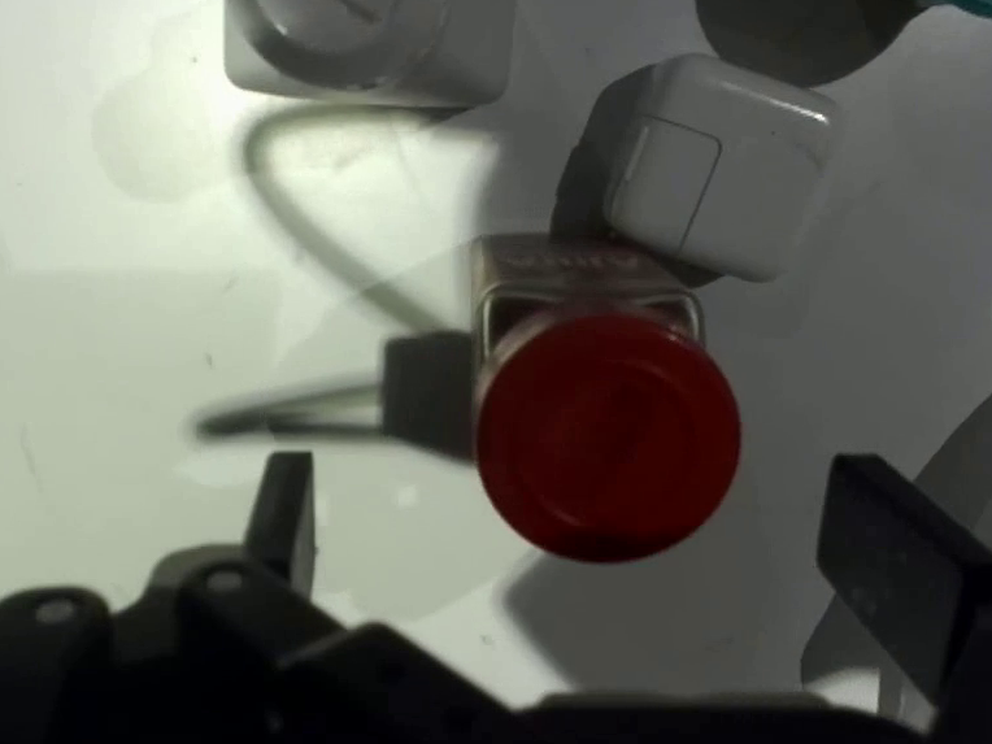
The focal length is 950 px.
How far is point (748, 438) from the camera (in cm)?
26.6
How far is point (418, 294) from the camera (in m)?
0.262
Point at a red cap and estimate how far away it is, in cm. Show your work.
Location: (610, 416)
Opposite edges: (477, 437), (739, 437)
Apparent span = 739 - 477 = 262 px
Actual span ≈ 4.3 cm
Depth = focal length · actual span / apparent span = 950 · 4.3 / 262 = 15.6 cm
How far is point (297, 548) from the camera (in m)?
0.131
